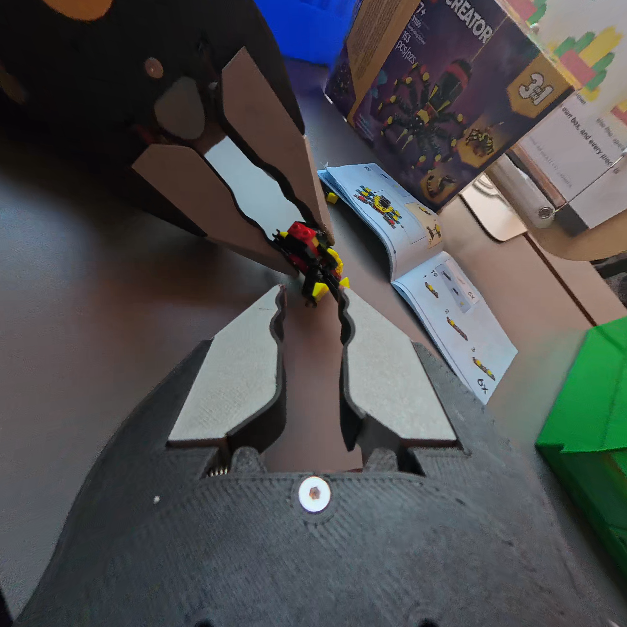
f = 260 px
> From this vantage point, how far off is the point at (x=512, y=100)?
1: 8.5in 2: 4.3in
1: 8.5in
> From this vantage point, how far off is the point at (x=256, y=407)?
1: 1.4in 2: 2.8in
2: 2.8in
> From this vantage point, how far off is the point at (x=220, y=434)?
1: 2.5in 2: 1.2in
1: 2.5in
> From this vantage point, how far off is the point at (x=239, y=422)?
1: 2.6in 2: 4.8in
1: 2.6in
